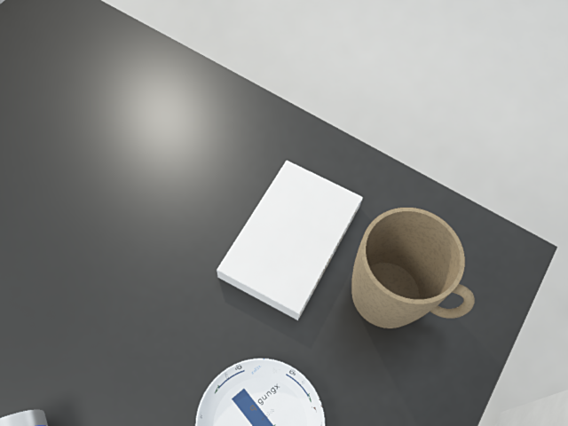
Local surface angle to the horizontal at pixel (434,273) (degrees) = 85
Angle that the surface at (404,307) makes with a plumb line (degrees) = 1
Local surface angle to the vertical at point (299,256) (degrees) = 90
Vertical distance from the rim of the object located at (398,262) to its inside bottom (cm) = 11.6
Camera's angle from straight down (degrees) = 27
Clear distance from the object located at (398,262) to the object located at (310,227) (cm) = 3.0
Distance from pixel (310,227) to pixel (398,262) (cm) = 10.9
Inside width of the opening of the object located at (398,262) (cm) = 9.0
